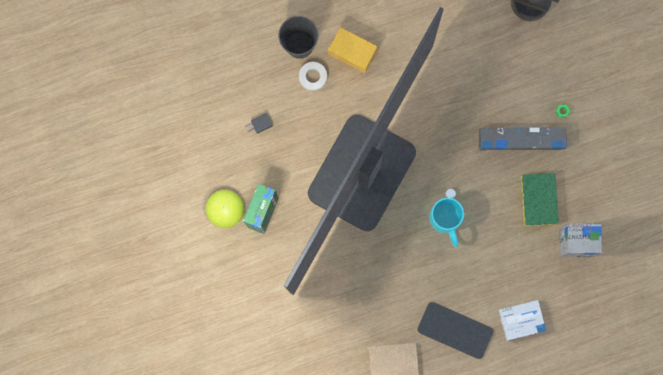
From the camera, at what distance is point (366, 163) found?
318.3 centimetres

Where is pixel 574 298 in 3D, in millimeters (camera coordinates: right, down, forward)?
(527, 242, 3430)

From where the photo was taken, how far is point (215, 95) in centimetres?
348.4

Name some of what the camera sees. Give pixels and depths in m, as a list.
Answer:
- box [523,138]: 3.432 m

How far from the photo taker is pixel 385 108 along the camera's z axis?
3.02 metres

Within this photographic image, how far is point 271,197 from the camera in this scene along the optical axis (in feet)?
10.77

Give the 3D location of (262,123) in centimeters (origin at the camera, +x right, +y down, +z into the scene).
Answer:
(-15.1, -14.1, 345.8)

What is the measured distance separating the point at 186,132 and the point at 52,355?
1.858 ft

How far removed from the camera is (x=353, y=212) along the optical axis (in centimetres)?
344.4

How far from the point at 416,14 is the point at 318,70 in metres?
0.25

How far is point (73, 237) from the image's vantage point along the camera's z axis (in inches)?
135.95

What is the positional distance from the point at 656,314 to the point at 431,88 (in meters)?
0.69

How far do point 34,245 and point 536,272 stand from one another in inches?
43.16

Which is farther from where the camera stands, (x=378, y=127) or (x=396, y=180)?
(x=396, y=180)

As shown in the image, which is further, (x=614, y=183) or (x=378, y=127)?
(x=614, y=183)

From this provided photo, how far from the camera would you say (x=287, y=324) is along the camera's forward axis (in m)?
3.43

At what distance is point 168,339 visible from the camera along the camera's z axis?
3428mm
